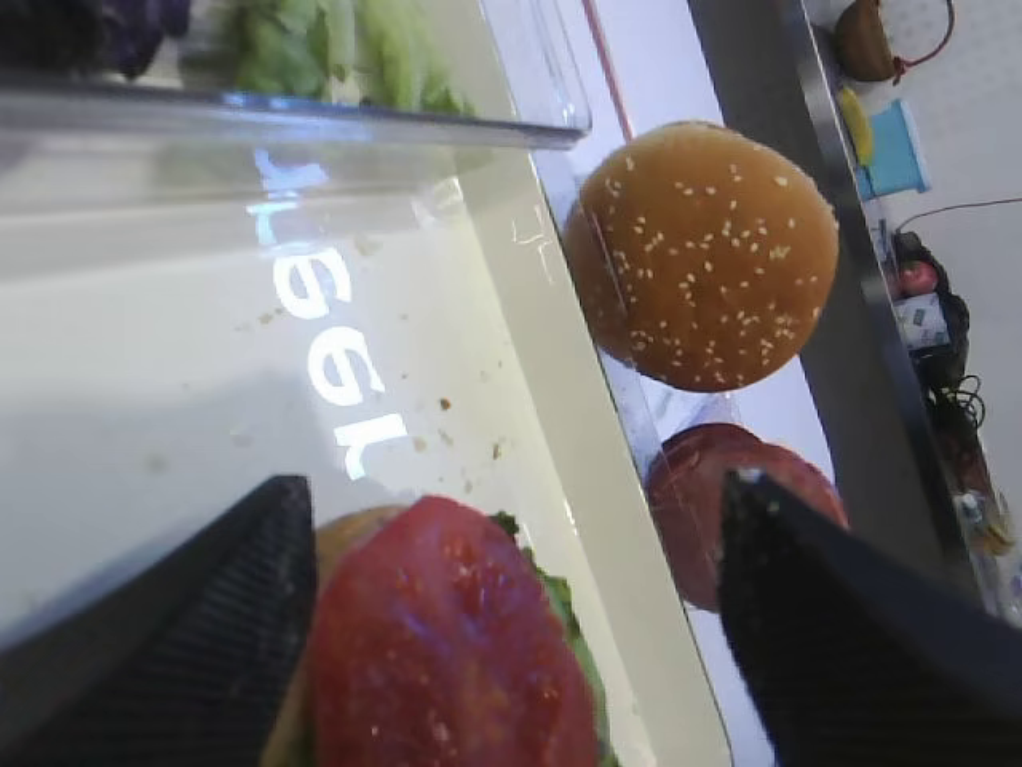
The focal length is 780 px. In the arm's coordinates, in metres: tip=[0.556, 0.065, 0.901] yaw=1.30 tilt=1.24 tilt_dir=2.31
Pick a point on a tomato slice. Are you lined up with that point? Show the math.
Tomato slice: pixel (444, 667)
Where the gripper would land if it went straight down: (358, 562)
Error right in the picture ≈ 0.020 m
Error up in the picture ≈ -0.014 m
Picture right, in the arm's axes = (cos(yaw), sin(yaw)) = (cos(1.30), sin(1.30)) = (0.267, 0.964)
Picture up, in the arm's axes = (-sin(yaw), cos(yaw)) = (-0.964, 0.267)
Move = error right × picture right + error up × picture up = 0.020 × (0.267, 0.964) + (-0.014) × (-0.964, 0.267) = (0.019, 0.016) m
New position = tip + move = (0.556, 0.065) + (0.019, 0.016) = (0.575, 0.081) m
Length of the move = √(0.019² + 0.016²) = 0.025 m
Lined up (within 0.02 m)? 0.025 ≥ 0.02, so no
